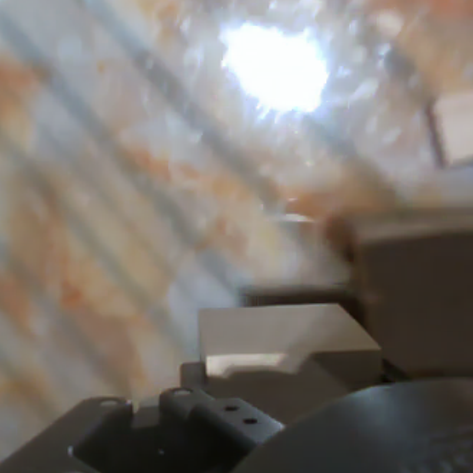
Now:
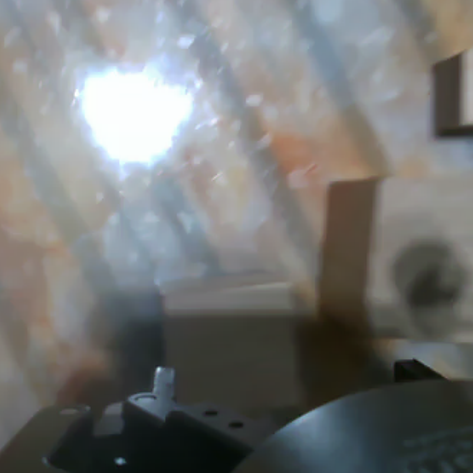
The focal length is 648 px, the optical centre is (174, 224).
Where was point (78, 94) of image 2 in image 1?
[122, 199]
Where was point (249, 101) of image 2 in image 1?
[261, 171]
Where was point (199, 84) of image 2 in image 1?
[215, 167]
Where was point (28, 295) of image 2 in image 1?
[121, 357]
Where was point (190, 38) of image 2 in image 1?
[200, 132]
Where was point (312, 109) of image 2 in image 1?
[317, 166]
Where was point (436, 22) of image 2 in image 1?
[415, 63]
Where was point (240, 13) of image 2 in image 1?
[237, 101]
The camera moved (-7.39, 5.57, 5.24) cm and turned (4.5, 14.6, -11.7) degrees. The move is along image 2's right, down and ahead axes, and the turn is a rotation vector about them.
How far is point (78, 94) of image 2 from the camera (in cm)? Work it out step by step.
Same point in image 1: (122, 199)
Lens distortion: small
Without the rotation = (122, 199) rotated by (-4.5, -14.6, 11.7) degrees = (-49, 222)
Shift in y = 222 - 94 = 128 px
Pixels from centre = 222 - 224 = -2 px
Depth = (focal length * move down - pixels from centre * move ahead) / shift = (648 * 5.57 - (-2) * 5.24) / 128 = (3609.36 - (-10.48)) / 128 = 3619.84 / 128 = 28.3 cm
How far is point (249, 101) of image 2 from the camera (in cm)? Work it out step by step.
Same point in image 1: (261, 171)
Lens distortion: small
Without the rotation = (261, 171) rotated by (-4.5, -14.6, 11.7) degrees = (100, 224)
Shift in x = 100 - 249 = -149 px
Pixels from centre = 100 - 174 = -74 px
Depth = (focal length * move right - pixels from centre * move ahead) / shift = (648 * (-7.39) - (-74) * 5.24) / (-149) = (-4788.72 - (-387.76)) / (-149) = -4400.96 / (-149) = 29.5 cm
